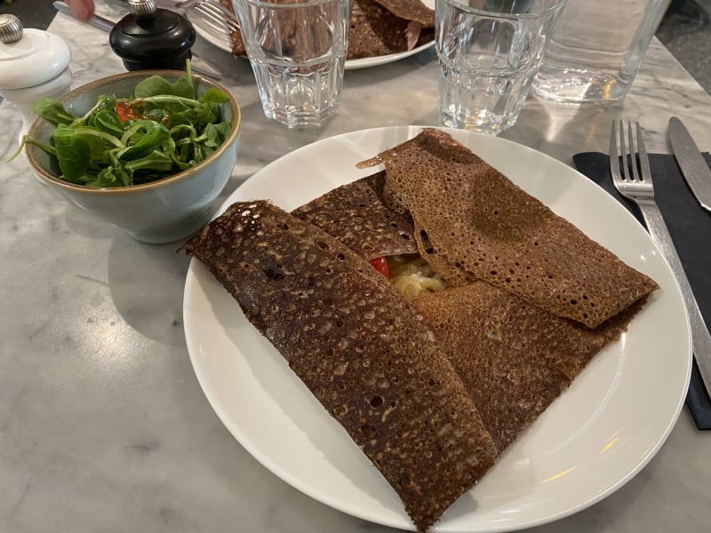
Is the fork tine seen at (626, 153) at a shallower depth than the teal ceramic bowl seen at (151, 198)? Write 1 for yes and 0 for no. 0
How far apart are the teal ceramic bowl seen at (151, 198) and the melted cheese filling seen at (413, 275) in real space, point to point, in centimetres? They're about 15.1 centimetres apart.
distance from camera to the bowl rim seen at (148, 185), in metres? Close to 0.343 metres.
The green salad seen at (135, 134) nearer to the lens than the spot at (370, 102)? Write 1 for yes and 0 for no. 1
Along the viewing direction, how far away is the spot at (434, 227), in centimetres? It's about 38.8 centimetres away.
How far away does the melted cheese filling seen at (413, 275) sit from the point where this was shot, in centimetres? It's about 38.9 centimetres away.
